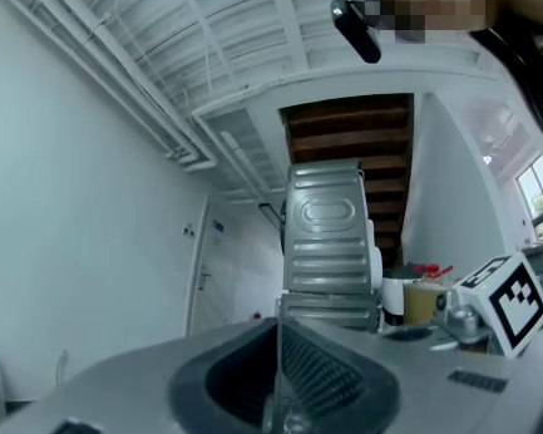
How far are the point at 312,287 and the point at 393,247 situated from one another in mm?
1873

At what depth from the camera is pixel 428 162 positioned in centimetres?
143.1

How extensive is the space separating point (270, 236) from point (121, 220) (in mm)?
3435

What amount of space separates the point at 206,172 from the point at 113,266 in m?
1.69

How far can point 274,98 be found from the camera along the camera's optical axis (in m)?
1.43

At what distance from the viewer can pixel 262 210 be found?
318.0 cm

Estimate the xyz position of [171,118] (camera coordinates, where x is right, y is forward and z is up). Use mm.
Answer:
(-896, 1496, 881)

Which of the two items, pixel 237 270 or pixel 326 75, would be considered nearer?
pixel 326 75

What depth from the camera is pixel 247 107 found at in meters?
1.53

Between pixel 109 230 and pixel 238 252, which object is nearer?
pixel 109 230

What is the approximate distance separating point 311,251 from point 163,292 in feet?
5.37

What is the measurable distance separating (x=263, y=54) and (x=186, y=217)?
184.6 cm

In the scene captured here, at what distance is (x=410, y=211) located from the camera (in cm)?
189.4

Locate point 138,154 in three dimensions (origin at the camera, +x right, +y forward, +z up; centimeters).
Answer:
(-127.0, 158.2, 60.2)

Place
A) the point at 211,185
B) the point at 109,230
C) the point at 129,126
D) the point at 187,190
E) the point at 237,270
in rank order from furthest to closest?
the point at 237,270 > the point at 211,185 > the point at 187,190 > the point at 129,126 > the point at 109,230

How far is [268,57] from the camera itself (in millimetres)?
1280

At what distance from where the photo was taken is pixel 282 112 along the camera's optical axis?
5.353 feet

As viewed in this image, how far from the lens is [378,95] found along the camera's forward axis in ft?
4.65

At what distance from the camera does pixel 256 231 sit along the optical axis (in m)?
3.91

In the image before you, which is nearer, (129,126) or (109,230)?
(109,230)

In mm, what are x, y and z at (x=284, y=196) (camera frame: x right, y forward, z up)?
(197, 2982, 330)

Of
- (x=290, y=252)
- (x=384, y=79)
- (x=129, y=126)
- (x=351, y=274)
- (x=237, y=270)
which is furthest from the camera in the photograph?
(x=237, y=270)

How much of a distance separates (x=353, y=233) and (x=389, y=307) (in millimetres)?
839
